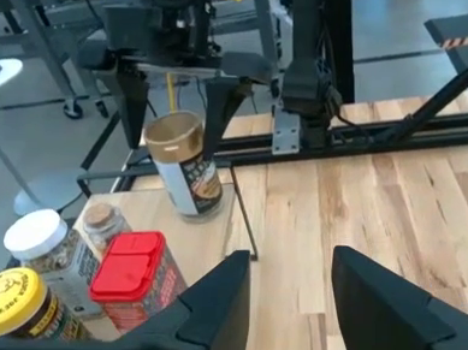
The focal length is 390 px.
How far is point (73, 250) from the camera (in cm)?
32.7
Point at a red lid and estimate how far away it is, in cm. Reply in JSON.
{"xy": [124, 279], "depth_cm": 28.9}
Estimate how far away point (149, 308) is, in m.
0.296
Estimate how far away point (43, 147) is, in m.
2.403
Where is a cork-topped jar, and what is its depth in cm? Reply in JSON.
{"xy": [105, 224], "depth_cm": 38.1}
